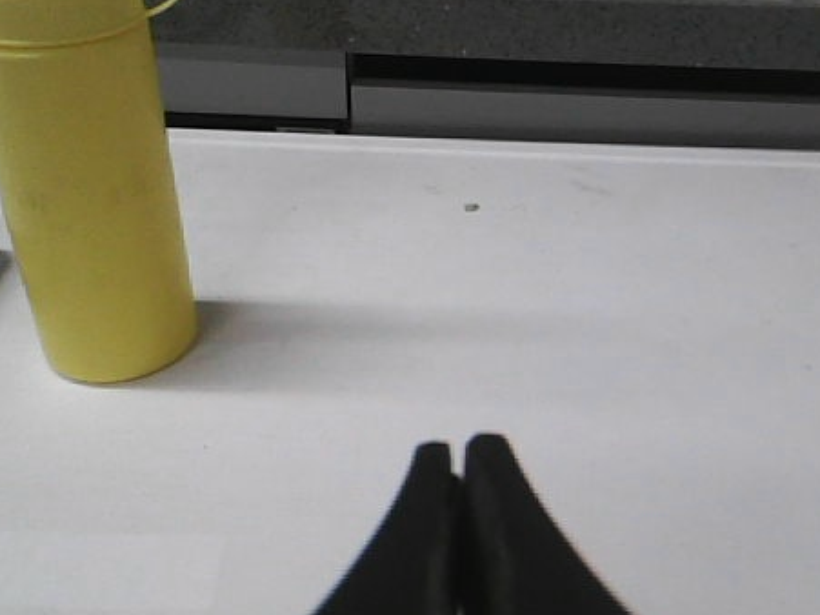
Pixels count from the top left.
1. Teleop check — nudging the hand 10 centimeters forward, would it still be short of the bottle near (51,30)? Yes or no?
Yes
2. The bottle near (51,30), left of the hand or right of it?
left
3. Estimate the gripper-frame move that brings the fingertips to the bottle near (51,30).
13.4 centimeters to the left, then 3.9 centimeters up, then 19.5 centimeters forward
